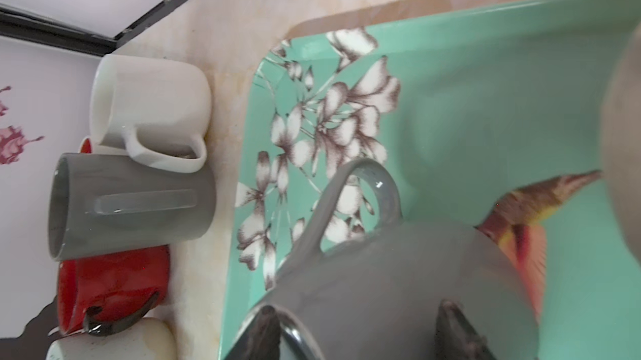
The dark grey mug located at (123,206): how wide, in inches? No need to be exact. It's about 3 in across.
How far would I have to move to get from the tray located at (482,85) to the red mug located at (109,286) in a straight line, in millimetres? Straight line: 390 mm.
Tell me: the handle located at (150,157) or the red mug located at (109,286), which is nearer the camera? Pretty sure it's the handle.
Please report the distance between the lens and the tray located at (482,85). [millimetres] Roughly 172 mm from the viewpoint.
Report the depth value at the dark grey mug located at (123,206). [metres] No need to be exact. Approximately 0.25 m.
